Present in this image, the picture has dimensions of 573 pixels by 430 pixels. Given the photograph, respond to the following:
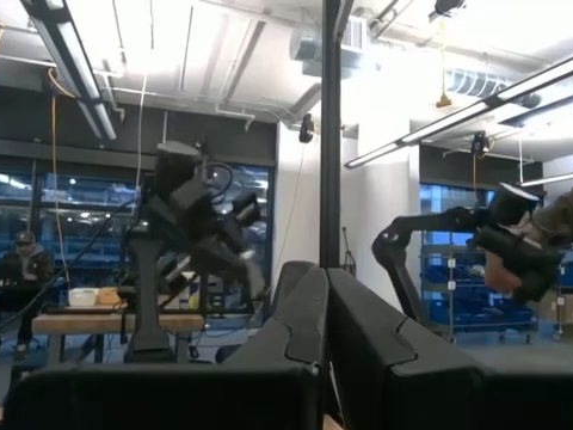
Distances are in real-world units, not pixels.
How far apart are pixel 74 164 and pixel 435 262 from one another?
429.0cm

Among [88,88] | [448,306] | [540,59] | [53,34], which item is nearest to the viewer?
[53,34]

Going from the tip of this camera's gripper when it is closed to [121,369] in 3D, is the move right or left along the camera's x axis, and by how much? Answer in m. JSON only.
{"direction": "left", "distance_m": 0.028}

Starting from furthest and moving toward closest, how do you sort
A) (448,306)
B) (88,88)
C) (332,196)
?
(448,306), (88,88), (332,196)

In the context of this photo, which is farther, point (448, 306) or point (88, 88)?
point (448, 306)

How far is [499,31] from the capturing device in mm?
3061

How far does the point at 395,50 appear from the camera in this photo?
313.3 centimetres

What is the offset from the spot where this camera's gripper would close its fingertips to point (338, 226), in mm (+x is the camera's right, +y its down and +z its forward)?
(99, 4, 724)

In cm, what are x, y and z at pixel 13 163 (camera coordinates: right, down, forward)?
(-274.9, -52.4, 394.0)

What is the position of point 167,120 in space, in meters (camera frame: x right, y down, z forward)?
(-1.375, -1.101, 4.524)

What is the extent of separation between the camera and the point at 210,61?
369.8 centimetres

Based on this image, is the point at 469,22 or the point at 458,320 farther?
the point at 458,320

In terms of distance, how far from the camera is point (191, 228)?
1.761ft

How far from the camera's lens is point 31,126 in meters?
4.030

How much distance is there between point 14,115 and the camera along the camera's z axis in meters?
4.004

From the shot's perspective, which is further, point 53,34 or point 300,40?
point 300,40

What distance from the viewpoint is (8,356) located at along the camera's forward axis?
3.559 metres

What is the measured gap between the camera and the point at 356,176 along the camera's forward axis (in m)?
4.754

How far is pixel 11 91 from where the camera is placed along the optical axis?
4.029 m

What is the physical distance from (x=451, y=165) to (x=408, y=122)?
155.9cm

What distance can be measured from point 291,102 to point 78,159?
7.781ft

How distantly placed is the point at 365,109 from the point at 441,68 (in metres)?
0.949

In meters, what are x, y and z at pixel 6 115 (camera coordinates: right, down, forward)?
(-2.851, -1.016, 3.984)

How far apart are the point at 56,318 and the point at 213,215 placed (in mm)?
1533

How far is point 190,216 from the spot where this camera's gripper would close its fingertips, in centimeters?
44.5

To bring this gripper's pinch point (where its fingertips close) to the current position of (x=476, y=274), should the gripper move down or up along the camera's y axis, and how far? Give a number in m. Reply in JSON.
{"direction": "down", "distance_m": 0.733}

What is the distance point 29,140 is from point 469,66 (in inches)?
170.50
